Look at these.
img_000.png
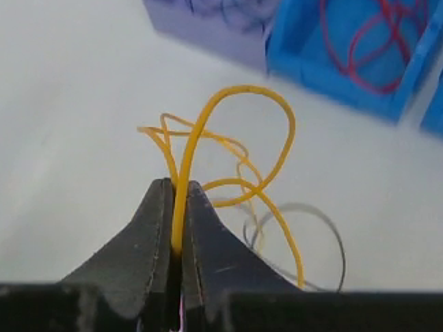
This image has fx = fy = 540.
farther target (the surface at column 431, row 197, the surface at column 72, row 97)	The surface at column 72, row 97
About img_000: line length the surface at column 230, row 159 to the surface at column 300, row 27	16.6 cm
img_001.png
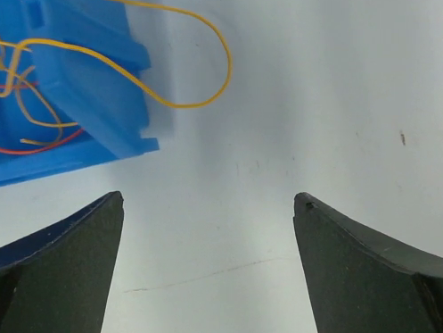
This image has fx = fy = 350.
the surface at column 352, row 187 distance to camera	23.0 cm
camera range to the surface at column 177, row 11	24.0 cm
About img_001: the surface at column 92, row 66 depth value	17.2 cm
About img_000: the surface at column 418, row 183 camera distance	56.1 cm
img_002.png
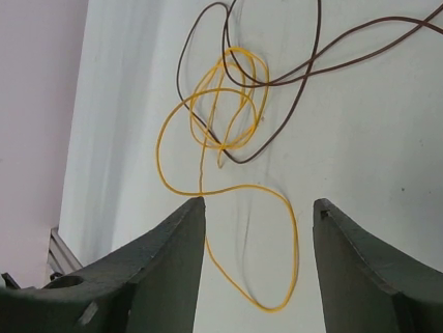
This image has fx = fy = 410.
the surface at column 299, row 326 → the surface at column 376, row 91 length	14.8 cm
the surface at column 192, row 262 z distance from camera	11.9 cm
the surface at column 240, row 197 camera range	31.0 cm
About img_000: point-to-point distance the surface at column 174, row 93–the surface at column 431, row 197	30.4 cm
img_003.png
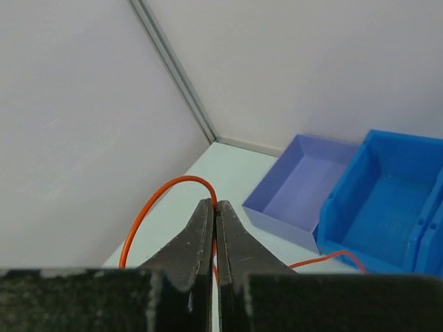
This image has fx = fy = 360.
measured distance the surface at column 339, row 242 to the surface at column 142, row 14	66.1 cm
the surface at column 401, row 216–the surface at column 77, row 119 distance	69.7 cm
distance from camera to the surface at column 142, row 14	82.5 cm
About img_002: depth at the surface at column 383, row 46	21.1 cm
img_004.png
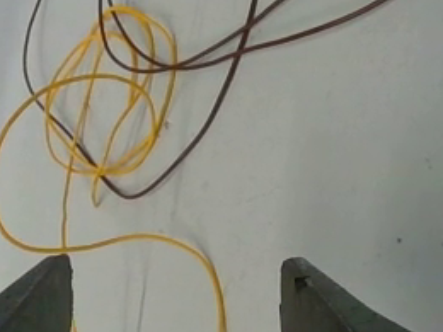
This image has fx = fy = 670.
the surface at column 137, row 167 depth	30.7 cm
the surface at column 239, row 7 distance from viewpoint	27.0 cm
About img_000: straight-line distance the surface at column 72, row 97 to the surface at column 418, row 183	41.1 cm
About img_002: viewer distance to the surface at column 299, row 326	24.7 cm
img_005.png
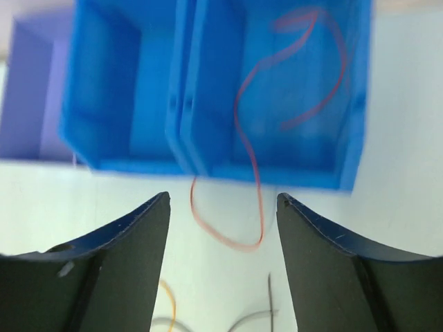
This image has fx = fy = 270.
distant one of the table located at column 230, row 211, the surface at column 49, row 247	The surface at column 49, row 247
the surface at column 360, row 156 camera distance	20.5 cm
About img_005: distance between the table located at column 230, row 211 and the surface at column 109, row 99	21.5 cm
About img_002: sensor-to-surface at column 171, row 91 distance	43.1 cm
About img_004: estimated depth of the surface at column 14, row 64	41.7 cm
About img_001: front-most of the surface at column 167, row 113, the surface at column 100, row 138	The surface at column 100, row 138
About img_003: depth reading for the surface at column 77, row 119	79.6 cm
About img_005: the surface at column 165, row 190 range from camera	37.1 cm
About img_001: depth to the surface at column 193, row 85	24.4 cm
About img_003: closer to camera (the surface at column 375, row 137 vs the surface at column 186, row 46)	The surface at column 375, row 137
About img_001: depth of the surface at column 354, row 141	22.7 cm
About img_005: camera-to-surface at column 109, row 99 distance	35.5 cm
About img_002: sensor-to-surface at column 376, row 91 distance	21.3 cm
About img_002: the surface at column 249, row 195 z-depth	30.2 cm
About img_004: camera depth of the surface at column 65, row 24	37.4 cm
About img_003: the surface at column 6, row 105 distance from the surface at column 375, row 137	71.3 cm
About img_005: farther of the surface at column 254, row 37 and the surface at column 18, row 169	The surface at column 18, row 169
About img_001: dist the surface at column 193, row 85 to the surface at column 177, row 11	5.2 cm
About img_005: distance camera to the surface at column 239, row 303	32.1 cm
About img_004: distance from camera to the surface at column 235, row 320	24.9 cm
